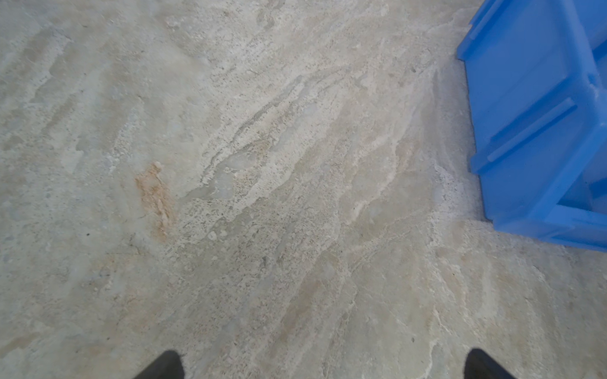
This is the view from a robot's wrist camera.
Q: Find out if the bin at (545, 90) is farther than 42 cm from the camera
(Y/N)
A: N
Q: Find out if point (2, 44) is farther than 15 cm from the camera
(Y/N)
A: Y
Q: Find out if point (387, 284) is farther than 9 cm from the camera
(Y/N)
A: Y
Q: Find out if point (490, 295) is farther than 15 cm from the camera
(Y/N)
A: Y
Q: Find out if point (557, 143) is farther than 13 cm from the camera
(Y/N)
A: Y
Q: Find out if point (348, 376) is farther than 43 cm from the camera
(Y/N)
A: N
